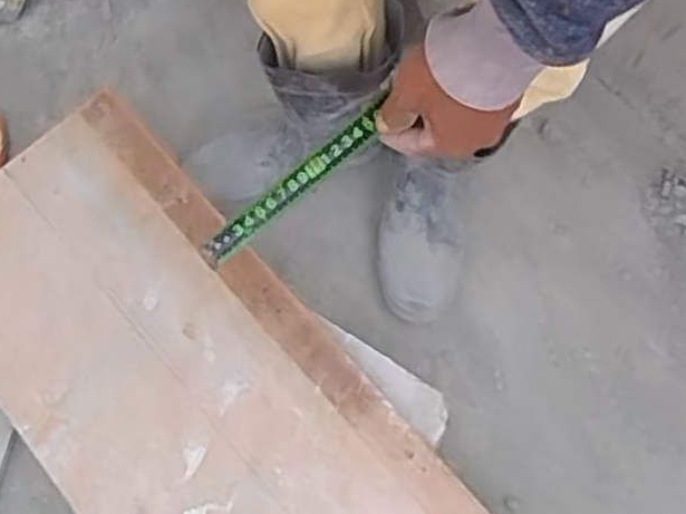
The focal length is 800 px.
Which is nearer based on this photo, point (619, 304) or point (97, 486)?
point (97, 486)

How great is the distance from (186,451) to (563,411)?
0.438 meters

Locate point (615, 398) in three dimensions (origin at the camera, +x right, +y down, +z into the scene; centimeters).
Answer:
(29.2, 14.8, 101.0)

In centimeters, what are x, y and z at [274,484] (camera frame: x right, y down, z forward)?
(-7.2, 21.1, 81.3)

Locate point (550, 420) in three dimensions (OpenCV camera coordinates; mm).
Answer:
(219, 173, 995)

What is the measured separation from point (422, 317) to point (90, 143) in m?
0.419

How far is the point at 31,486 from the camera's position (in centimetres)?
85.8

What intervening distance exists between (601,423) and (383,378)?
0.928 ft

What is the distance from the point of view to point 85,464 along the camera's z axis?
78.1cm

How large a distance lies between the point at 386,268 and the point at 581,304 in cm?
24.5

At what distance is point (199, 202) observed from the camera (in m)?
0.873

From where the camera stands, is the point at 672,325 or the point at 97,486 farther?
the point at 672,325

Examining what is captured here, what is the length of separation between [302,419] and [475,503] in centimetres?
17.4

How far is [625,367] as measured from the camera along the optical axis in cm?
101.9

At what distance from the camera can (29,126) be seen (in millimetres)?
969

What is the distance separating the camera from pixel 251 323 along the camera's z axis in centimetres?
84.2

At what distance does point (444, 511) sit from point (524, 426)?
7.61 inches

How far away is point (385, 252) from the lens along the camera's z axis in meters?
0.953

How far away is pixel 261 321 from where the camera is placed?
2.771 feet

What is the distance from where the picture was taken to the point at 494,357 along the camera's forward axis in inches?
39.52
